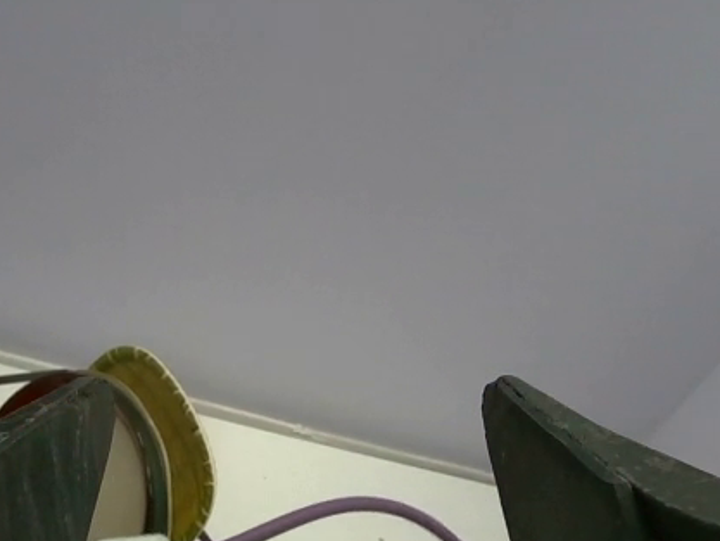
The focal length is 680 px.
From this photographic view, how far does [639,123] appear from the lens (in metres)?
0.80

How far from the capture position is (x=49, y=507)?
111mm

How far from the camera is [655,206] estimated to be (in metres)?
0.86

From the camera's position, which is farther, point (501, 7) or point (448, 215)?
point (448, 215)

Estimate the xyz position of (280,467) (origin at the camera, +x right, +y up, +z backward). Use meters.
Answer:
(-0.097, -0.240, -0.807)

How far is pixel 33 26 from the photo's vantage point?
608 millimetres

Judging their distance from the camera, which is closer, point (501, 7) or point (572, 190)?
point (501, 7)

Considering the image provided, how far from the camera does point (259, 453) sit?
810 mm

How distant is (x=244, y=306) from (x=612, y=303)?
1.623 feet

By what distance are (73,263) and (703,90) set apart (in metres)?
0.73

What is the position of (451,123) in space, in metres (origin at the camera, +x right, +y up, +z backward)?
(0.098, 0.157, -0.747)

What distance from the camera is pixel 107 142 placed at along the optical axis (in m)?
0.67

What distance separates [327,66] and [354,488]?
504 mm

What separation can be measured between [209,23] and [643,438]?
0.90 meters

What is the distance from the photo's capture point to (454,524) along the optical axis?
87.5 cm

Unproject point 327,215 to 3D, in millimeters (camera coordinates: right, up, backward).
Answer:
(-38, 61, -769)

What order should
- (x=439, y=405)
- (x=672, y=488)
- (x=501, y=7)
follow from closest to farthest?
1. (x=672, y=488)
2. (x=501, y=7)
3. (x=439, y=405)

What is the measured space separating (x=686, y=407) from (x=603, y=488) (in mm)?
1081

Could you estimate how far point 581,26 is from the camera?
725mm

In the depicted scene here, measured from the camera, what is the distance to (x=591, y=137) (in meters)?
0.80

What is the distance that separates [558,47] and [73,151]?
511 mm

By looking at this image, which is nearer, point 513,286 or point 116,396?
point 116,396

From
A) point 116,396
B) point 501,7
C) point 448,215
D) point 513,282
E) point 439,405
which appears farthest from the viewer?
point 439,405
